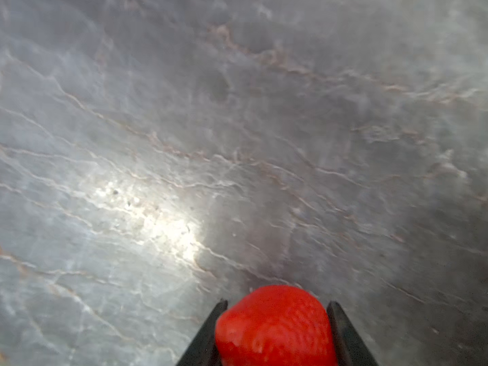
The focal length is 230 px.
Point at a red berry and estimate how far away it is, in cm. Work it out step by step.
Pixel: (273, 333)
Endpoints: (215, 341), (332, 341)
Size in the image = 332 − 215 = 117 px
True size ≈ 3.8 cm
Depth = focal length × true size / size in the image = 230 × 3.8 / 117 = 7.5 cm
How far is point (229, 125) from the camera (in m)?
0.11
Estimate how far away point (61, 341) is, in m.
0.11
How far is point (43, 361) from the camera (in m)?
0.11
